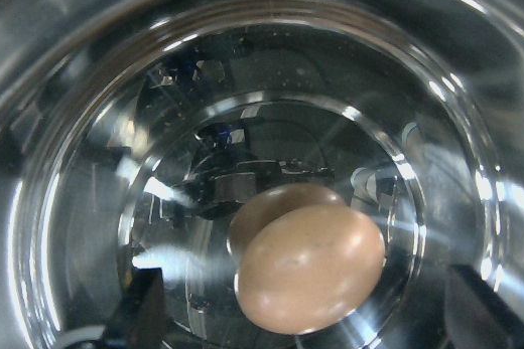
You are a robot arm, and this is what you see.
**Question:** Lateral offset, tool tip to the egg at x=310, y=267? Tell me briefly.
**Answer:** 0.003 metres right.

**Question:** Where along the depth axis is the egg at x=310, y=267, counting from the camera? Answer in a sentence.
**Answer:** It's 0.159 metres away.

